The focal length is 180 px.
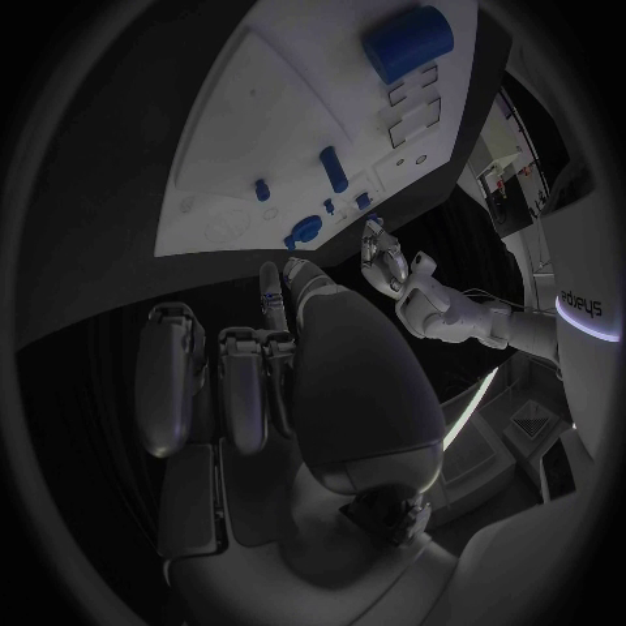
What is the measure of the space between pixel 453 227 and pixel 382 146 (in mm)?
1280

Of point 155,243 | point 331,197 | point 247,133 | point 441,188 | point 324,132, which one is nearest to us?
point 247,133

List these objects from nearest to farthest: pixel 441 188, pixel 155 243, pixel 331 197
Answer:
1. pixel 155 243
2. pixel 331 197
3. pixel 441 188

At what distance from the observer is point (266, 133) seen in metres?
0.105

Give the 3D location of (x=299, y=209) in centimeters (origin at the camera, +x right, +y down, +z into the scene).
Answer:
(-1.4, -12.5, 24.9)

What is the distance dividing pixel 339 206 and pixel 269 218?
0.435 feet

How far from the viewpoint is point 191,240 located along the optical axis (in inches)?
7.45

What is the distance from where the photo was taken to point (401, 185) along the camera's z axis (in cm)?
30.0

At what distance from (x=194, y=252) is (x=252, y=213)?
0.096 meters

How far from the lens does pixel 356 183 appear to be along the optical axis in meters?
0.239

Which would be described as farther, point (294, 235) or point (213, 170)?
point (294, 235)

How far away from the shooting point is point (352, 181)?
233mm

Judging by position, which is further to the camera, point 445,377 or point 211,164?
point 445,377

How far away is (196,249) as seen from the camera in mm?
212

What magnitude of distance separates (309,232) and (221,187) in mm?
197

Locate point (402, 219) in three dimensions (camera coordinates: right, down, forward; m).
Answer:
(0.354, -0.282, 0.578)

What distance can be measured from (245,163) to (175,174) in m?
0.060

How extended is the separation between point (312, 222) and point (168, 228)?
220 mm

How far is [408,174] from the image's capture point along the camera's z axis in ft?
0.850

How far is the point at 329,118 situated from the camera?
4.45 inches

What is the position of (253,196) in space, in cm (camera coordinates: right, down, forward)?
(-5.7, -9.7, 16.4)

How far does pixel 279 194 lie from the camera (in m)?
0.187

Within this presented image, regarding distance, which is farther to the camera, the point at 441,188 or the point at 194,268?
the point at 441,188
